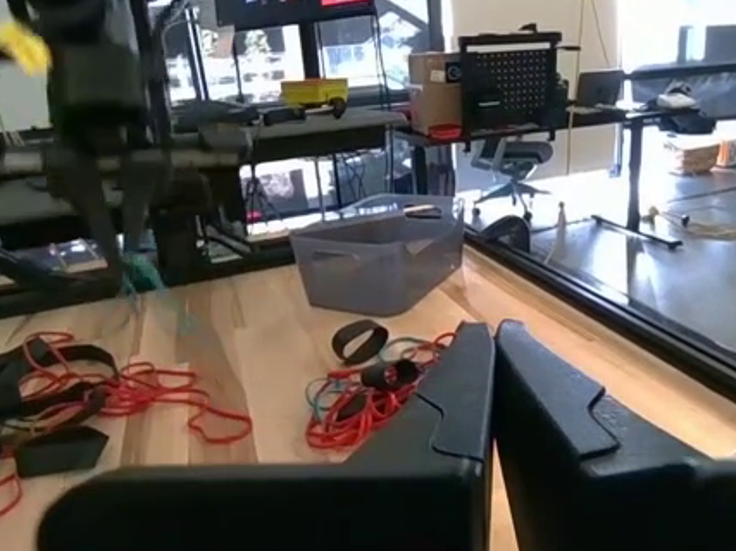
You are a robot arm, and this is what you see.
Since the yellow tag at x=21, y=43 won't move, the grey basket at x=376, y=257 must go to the left in the image to meet it.
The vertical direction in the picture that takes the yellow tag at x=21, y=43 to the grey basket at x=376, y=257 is down.
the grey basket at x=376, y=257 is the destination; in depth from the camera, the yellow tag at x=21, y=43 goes farther
